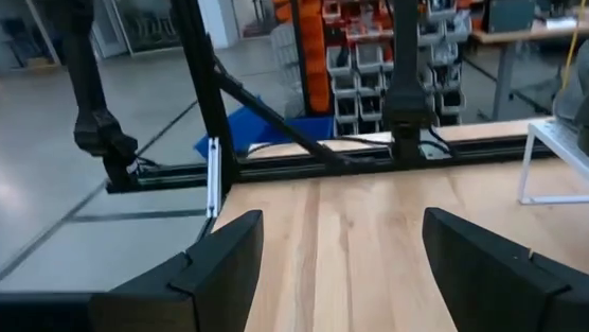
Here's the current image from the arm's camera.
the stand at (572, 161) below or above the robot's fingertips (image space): above
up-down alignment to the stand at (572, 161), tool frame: down by 8.3 centimetres
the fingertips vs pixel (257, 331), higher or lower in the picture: higher
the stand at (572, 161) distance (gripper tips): 42.1 centimetres
